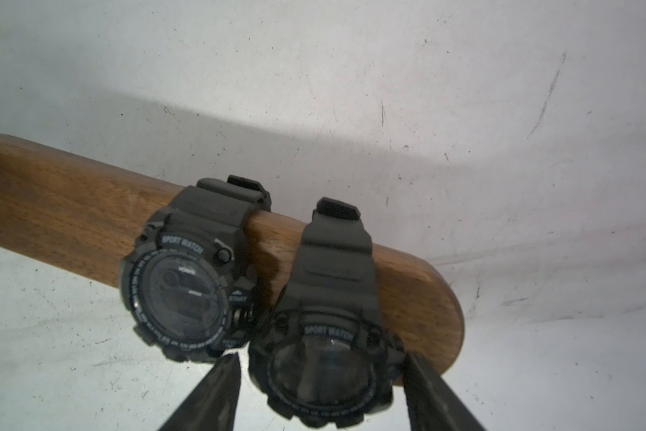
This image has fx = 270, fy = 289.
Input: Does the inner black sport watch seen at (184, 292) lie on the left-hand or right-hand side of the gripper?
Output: To line up with the inner black sport watch seen at (184, 292), the gripper must shift left.
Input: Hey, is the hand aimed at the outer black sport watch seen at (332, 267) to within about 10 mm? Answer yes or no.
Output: no
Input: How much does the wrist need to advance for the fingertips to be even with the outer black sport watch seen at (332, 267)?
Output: The gripper's remaining advance to be level with the outer black sport watch seen at (332, 267) is 1.3 cm.
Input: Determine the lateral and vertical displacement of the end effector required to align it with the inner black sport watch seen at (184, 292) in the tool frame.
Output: In the gripper's frame, pointing the fingers straight at the inner black sport watch seen at (184, 292) calls for a shift of 5.1 cm to the left and 2.1 cm up.
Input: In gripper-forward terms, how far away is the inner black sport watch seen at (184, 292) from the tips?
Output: Counting only the direction the gripper points, the inner black sport watch seen at (184, 292) is ahead of the jaw tips by 1.4 cm.
